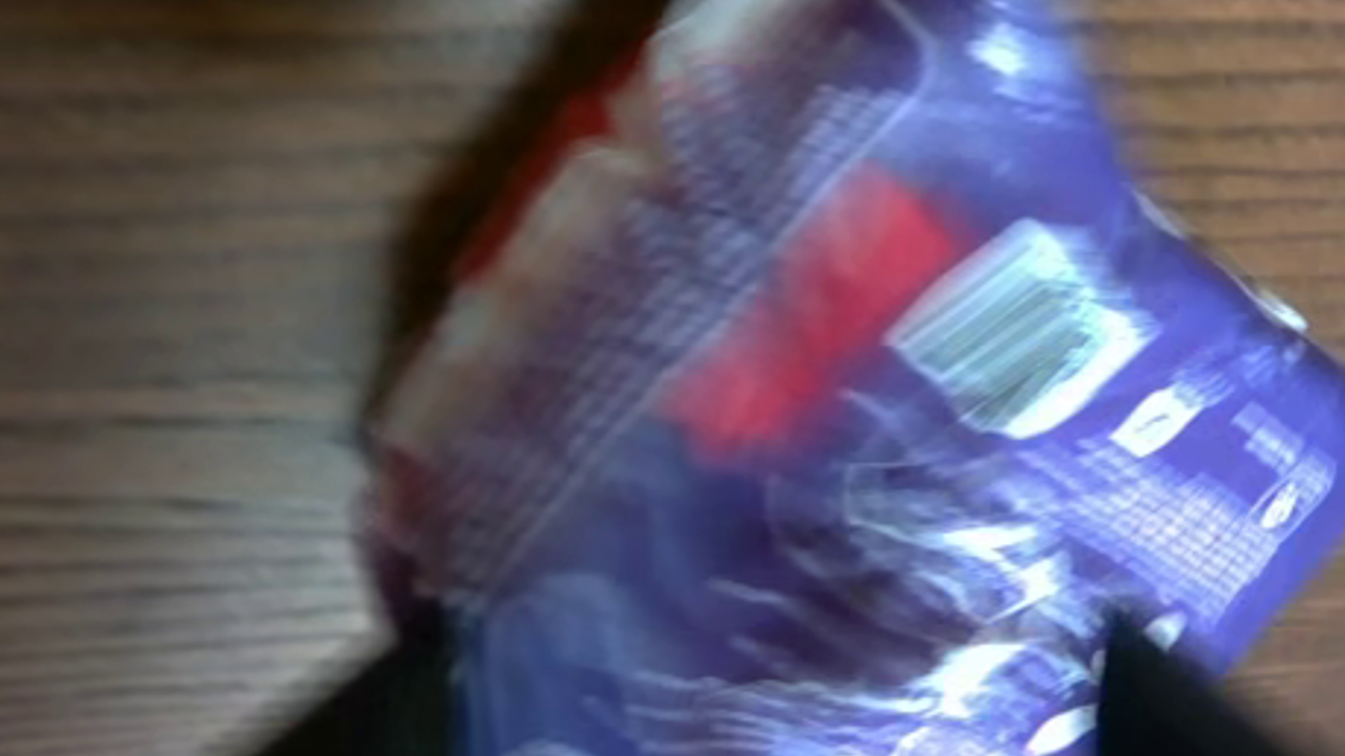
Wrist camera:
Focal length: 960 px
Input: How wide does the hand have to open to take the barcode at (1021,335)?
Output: roughly 0.022 m
